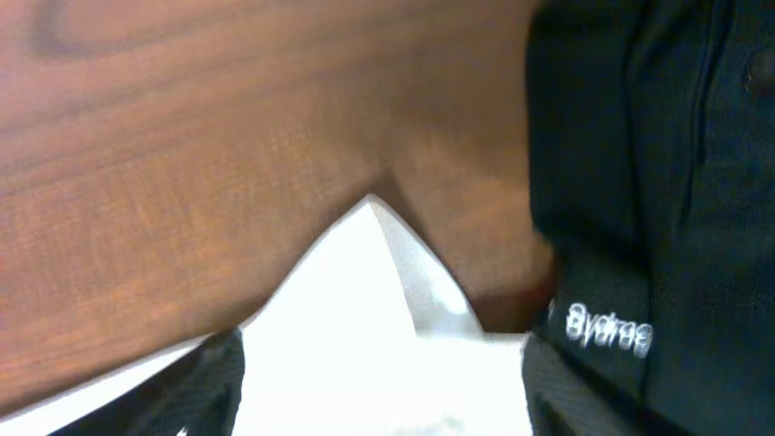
alignment offset from the gripper axis to the black garment at column 652, row 68:
right: 3.5 in / up: 2.4 in
TCP approach distance the black garment at column 652, row 68:
2.7 in
